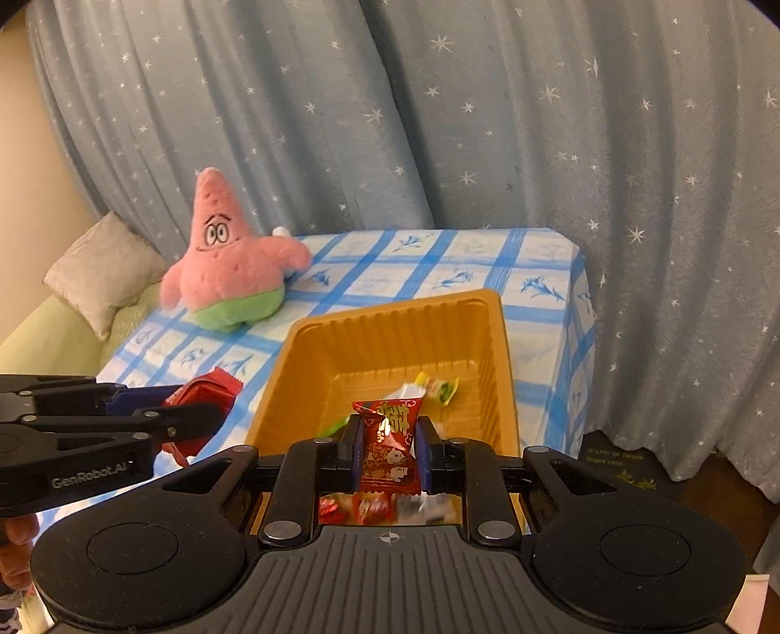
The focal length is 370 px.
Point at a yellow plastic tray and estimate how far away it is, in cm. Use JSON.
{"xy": [337, 360], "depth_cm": 39.4}
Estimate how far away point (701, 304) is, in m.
0.52
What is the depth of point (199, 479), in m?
0.07
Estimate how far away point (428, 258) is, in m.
0.56
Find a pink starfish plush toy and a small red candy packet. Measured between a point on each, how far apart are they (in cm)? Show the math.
Pink starfish plush toy: at (228, 278), depth ≈ 46.8 cm
Small red candy packet: at (388, 419), depth ≈ 14.2 cm
Offset in the image plane ≈ 24.7 cm
Depth offset = 46.8 − 14.2 = 32.6 cm
Distance = √(offset in the image plane² + depth offset²) = √(24.7² + 32.6²) = 40.9 cm
